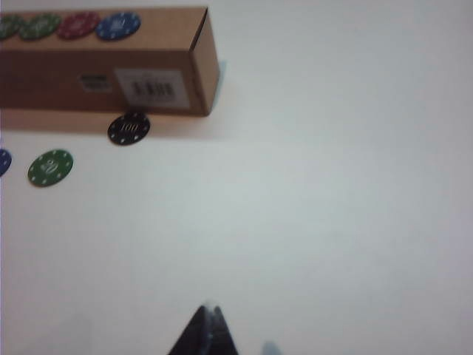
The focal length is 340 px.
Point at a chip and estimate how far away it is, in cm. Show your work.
Location: (128, 129)
Edges: (110, 139), (147, 118)
Size in pixels = sqrt((147 - 110)^2 + (139 - 118)^2) = 43 px
Real size: about 3.9 cm
Depth = focal length * real size / size in pixels = 340 * 3.9 / 43 = 30.8 cm
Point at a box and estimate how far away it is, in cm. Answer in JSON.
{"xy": [44, 82], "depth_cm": 31.2}
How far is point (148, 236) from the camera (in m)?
0.248
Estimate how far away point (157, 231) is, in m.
0.249
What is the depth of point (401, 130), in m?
0.278
